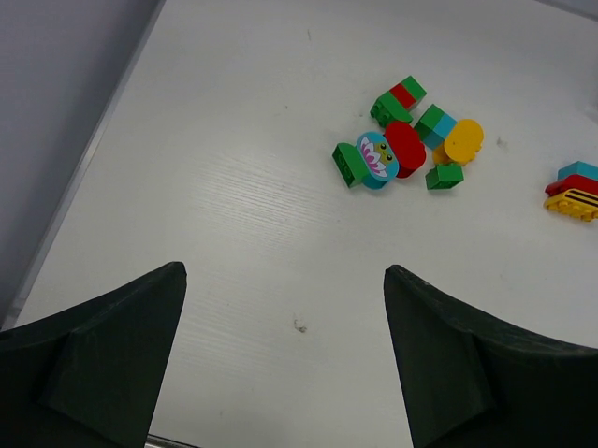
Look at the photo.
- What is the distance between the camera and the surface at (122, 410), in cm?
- Estimated at 9.6 cm.
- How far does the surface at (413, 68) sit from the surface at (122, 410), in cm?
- Around 51.6 cm.
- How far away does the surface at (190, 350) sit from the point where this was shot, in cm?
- Looks like 37.9 cm.
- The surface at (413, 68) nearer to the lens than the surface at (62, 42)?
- Nope
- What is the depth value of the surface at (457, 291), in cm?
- Depth: 42.7 cm.
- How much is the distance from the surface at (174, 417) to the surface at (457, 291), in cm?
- I'd say 33.9 cm.
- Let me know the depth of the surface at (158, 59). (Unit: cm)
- Roughly 45.6 cm.
